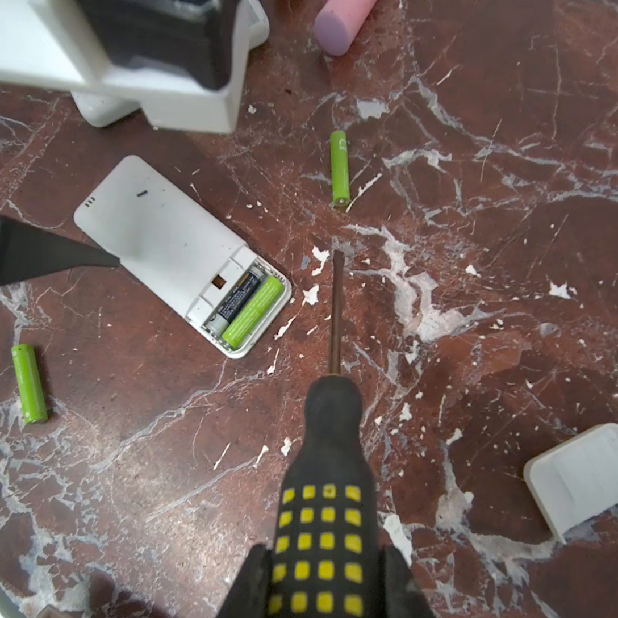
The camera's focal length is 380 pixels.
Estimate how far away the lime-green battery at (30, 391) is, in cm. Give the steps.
Actual size ≈ 4.3 cm
Opposite edges: (21, 344), (37, 422)
Apparent size = sqrt((37 - 21)^2 + (422 - 344)^2) = 80 px
Distance = focal length * actual size / apparent size = 380 * 4.3 / 80 = 20.4 cm
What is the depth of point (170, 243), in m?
0.219
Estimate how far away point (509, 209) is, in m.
0.232
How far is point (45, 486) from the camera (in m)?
0.213
